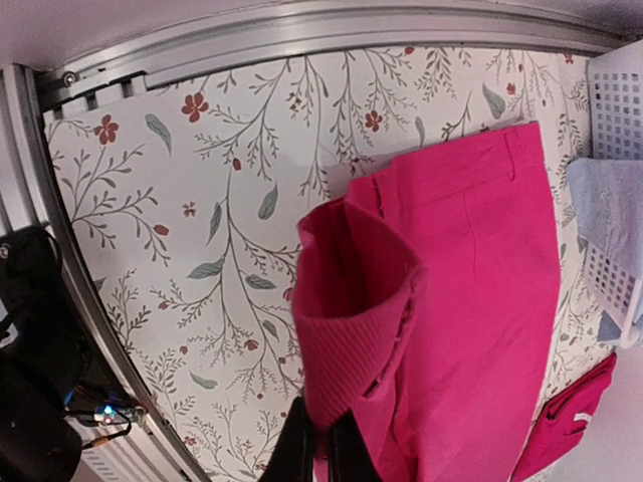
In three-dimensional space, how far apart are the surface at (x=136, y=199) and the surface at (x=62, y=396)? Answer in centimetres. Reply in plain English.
About 15.2 cm.
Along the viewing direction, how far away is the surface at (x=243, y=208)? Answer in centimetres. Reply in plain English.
23.2 cm from the camera.
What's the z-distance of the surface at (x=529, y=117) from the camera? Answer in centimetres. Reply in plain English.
I'd estimate 26.2 cm.
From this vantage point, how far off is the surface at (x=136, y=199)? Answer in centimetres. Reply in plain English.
Maybe 21.2 cm.
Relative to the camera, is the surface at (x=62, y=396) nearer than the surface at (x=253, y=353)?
Yes
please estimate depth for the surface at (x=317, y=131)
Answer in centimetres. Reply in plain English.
About 22.7 cm from the camera.
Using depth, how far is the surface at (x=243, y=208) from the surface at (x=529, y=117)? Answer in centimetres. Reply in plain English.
It comes to 26.4 cm.
